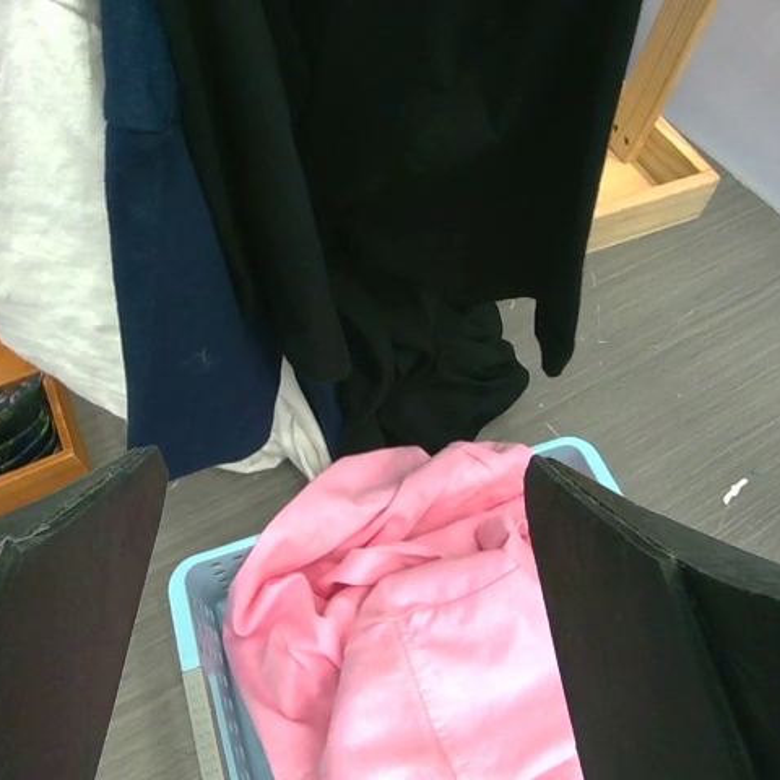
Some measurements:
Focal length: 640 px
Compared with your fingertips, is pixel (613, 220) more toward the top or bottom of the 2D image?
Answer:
top
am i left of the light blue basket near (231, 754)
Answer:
nope
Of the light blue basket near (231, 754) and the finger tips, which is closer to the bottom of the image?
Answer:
the light blue basket near (231, 754)
